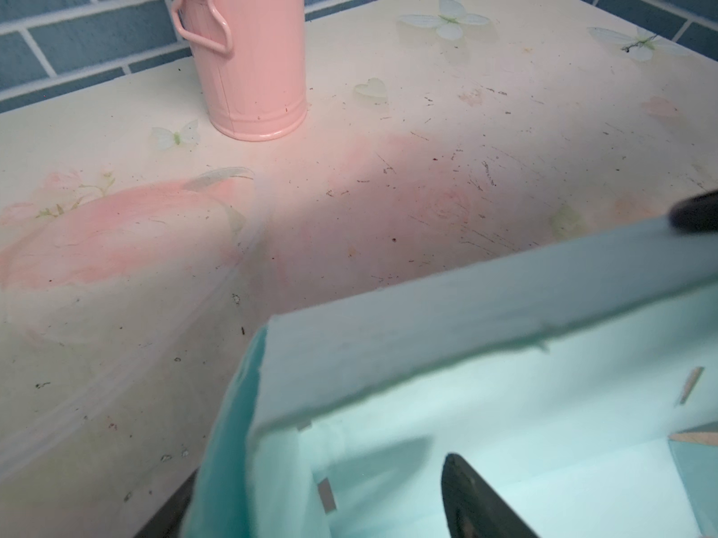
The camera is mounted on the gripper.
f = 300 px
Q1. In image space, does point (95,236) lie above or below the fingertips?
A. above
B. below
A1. A. above

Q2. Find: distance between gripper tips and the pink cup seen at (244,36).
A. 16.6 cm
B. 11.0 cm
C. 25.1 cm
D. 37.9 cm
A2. C. 25.1 cm

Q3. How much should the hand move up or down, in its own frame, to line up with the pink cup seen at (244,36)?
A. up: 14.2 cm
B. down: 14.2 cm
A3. A. up: 14.2 cm

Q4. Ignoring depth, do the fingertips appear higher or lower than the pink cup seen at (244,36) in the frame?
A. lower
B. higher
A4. A. lower

